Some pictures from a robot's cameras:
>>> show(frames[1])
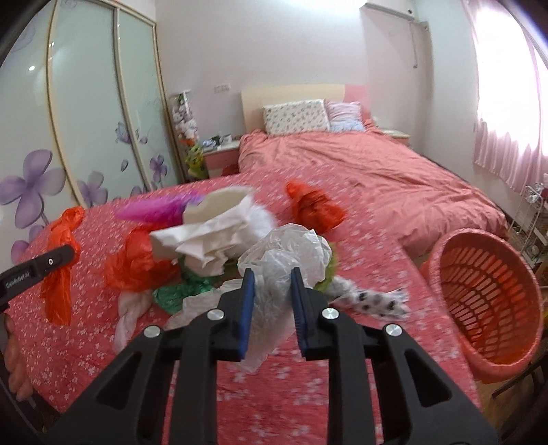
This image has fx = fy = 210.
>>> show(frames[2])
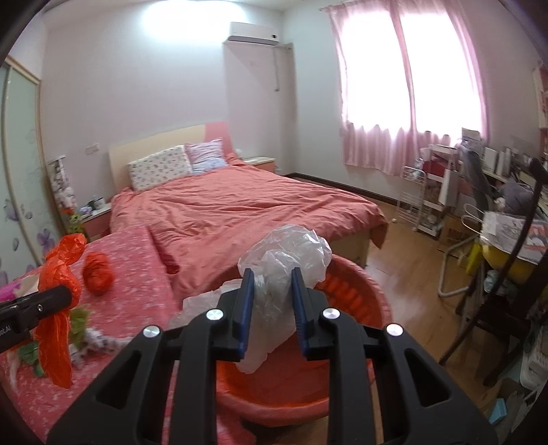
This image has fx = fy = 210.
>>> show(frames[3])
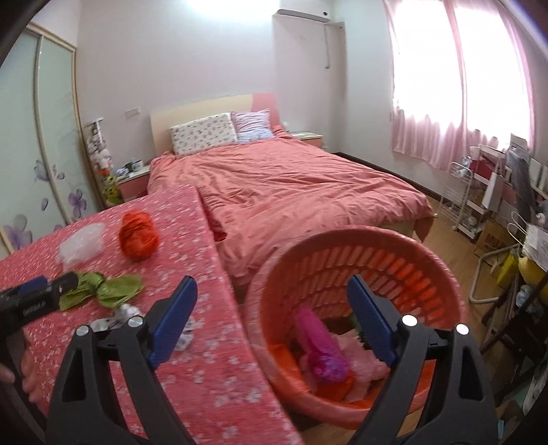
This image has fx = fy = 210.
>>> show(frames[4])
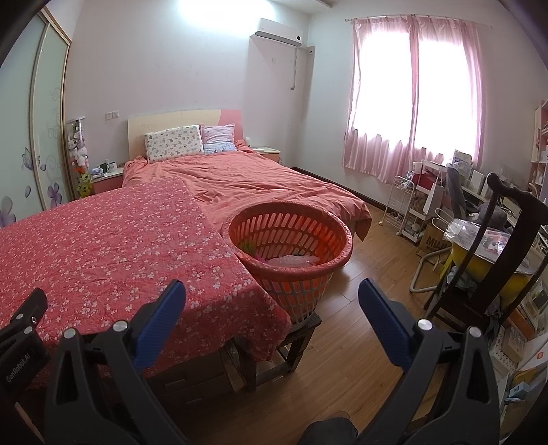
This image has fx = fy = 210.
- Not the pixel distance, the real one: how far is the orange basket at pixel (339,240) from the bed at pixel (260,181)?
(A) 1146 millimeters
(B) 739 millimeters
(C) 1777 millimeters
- (A) 1146 millimeters
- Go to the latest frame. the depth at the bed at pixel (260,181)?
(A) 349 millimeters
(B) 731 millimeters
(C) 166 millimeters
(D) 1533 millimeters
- (D) 1533 millimeters
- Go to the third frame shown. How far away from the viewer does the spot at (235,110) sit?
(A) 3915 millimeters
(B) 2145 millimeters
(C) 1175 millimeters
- (B) 2145 millimeters
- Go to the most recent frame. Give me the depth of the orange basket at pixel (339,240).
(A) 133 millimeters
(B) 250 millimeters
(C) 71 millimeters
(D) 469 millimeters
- (D) 469 millimeters
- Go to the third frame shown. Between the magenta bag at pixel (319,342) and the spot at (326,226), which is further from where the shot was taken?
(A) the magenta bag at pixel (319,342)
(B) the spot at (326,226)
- (B) the spot at (326,226)
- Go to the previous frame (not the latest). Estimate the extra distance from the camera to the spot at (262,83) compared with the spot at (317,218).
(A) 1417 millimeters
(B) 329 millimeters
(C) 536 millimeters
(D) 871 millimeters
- (A) 1417 millimeters
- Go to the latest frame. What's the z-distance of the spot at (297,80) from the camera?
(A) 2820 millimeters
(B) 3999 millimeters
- (A) 2820 millimeters
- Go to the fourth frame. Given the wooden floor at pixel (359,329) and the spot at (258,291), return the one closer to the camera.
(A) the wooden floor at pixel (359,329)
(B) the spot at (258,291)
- (B) the spot at (258,291)
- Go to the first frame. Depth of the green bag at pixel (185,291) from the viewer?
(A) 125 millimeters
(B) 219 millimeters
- (B) 219 millimeters
